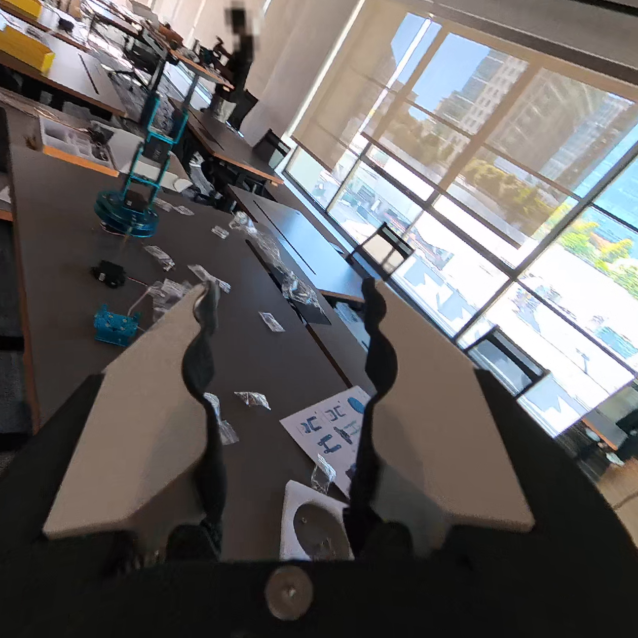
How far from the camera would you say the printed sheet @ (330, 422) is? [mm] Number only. 734
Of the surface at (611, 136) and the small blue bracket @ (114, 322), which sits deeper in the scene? surface at (611, 136)
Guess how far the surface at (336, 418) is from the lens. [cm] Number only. 75.7
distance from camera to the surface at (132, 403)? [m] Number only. 0.081
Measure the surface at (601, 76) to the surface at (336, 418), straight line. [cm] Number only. 388.7
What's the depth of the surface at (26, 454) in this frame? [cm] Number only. 7.0
